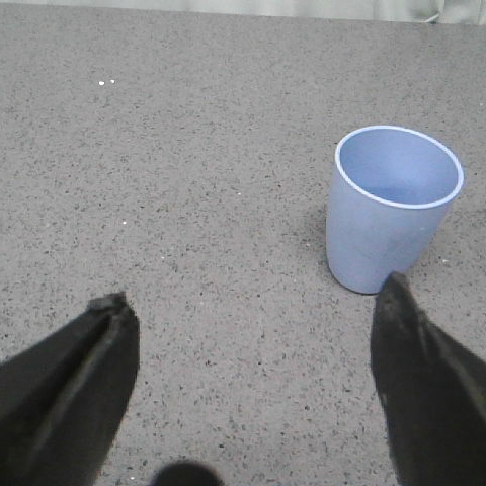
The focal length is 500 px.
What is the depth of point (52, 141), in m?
0.47
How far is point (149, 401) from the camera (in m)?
0.30
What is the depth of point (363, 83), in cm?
57.4
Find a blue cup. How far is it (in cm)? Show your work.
Position in the image: (398, 179)
Edge pixels: (334, 276), (419, 133)
Apparent span = √((419 − 334)² + (276 − 133)²) = 166 px
Real span ≈ 11.8 cm
Depth = focal length × real span ÷ apparent span = 500 × 11.8 ÷ 166 = 35.5 cm
